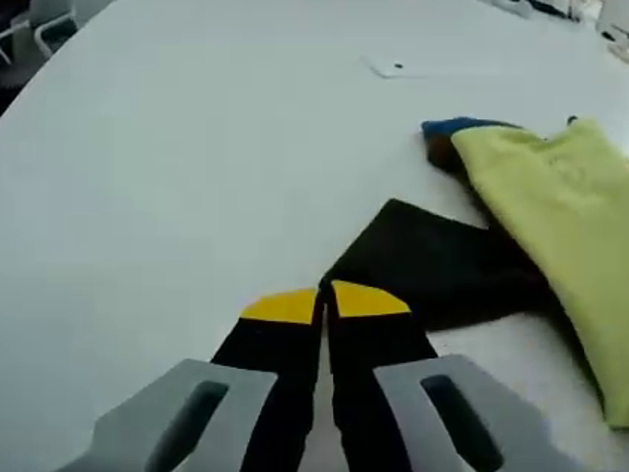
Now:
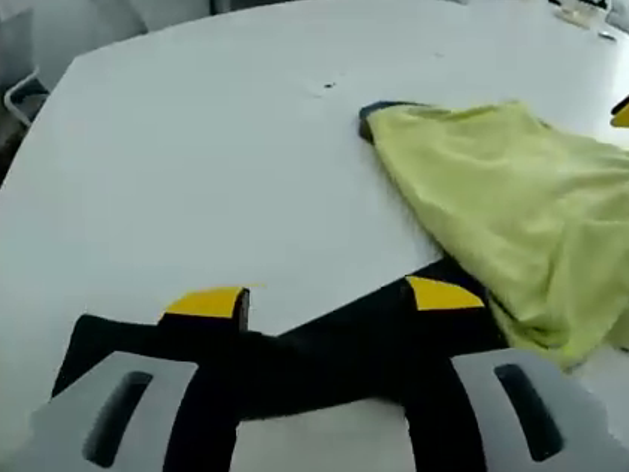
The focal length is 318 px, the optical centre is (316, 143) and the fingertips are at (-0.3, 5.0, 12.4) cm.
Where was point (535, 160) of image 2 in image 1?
[615, 200]
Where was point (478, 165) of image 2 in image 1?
[571, 200]
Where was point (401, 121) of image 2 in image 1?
[497, 148]
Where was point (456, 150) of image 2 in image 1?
[552, 184]
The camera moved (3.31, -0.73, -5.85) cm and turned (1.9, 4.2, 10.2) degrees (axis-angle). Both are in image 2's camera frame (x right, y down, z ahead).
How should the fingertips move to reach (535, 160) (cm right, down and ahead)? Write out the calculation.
Match in image 1: (615, 200)
Lens distortion: too large to triangulate
Depth ~ 24.8 cm
Right of the camera ~ 20.7 cm
Down from the camera ~ 1.6 cm
From the fingertips = (right, down, depth) - fingertips = (20.7, 1.6, 24.8) - (-0.3, 5.0, 12.4) = (21.0, -3.4, 12.4) cm
Would closing now pinch that exact spot? no
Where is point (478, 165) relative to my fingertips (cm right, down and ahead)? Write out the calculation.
Match in image 1: (571, 200)
Lens distortion: too large to triangulate
Depth ~ 23.7 cm
Right of the camera ~ 13.3 cm
Down from the camera ~ 1.8 cm
From the fingertips = (right, down, depth) - fingertips = (13.3, 1.8, 23.7) - (-0.3, 5.0, 12.4) = (13.6, -3.2, 11.3) cm
Would closing now pinch that exact spot? no
